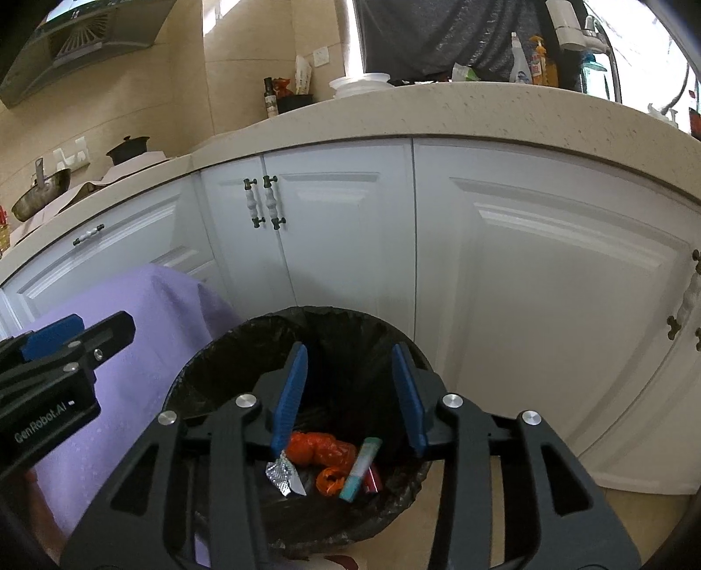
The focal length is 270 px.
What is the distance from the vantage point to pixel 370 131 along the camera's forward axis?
30.6 centimetres

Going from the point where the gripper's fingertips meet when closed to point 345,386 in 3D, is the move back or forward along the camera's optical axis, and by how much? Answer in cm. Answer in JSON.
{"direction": "forward", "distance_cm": 19.6}

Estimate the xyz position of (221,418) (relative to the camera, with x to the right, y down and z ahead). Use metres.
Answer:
(-0.038, 0.040, 0.066)

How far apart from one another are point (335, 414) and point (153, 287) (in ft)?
1.036

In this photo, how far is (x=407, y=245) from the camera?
1.286 feet

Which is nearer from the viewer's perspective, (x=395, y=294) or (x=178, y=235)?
(x=395, y=294)

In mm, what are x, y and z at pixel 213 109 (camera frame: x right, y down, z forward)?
(-497, -627, 734)

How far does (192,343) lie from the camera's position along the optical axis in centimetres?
37.8

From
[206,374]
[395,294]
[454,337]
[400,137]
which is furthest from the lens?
[395,294]

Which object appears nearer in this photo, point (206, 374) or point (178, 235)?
point (206, 374)

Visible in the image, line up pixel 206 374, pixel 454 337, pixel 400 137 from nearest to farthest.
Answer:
pixel 206 374 → pixel 400 137 → pixel 454 337

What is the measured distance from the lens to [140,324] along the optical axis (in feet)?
0.777

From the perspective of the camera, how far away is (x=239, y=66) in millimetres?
727

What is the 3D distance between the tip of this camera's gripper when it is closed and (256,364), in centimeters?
24.5

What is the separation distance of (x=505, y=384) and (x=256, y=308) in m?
0.782

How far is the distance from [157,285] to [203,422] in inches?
14.17

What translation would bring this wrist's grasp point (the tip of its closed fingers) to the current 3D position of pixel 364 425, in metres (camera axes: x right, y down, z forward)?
(0.016, 0.137, 0.168)

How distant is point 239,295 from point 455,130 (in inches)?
35.68

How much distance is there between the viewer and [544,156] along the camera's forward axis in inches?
7.93

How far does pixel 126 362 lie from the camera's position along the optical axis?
0.586 ft

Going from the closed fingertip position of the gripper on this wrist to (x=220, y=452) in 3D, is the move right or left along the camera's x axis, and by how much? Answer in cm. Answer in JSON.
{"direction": "left", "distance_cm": 3.5}

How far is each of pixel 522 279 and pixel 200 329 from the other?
0.496 m

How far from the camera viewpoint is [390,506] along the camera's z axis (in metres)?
0.125

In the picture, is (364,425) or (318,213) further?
(318,213)

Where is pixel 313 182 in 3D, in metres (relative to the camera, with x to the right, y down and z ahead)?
(-0.066, -0.178, 0.451)

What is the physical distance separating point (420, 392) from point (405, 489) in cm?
10.9

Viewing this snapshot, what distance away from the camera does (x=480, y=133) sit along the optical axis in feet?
0.733
